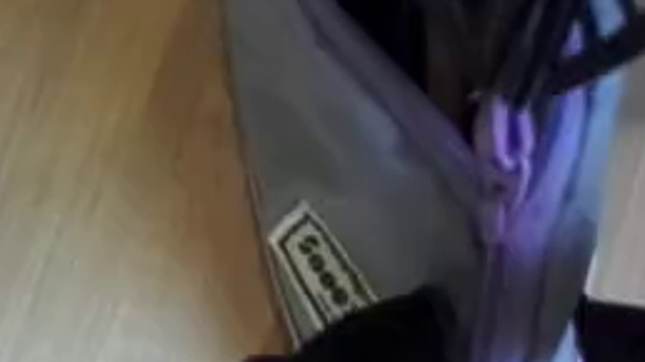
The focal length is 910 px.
What's the front-to-back distance from the zipper at [501, 153] to the surface at [161, 71], relative to the camera?
(A) 18cm
(B) 12cm
(C) 26cm
(D) 8cm
B

What's the camera's distance to the surface at [526, 131]?
(A) 159cm
(B) 77cm
(C) 18cm
(D) 37cm
C

Let me know the depth of the surface at [168, 93].
(A) 9cm
(B) 30cm
(C) 53cm
(D) 17cm
B

How far from the camera would you say the surface at [163, 51] is?
(A) 30cm
(B) 213cm
(C) 111cm
(D) 58cm
A

Please report the distance between the lens and the surface at [173, 283].
(A) 14cm
(B) 28cm
B

Work out how far the surface at [18, 66] is from the camera's viewpoint.
(A) 30cm
(B) 138cm
(C) 64cm
(D) 14cm
A

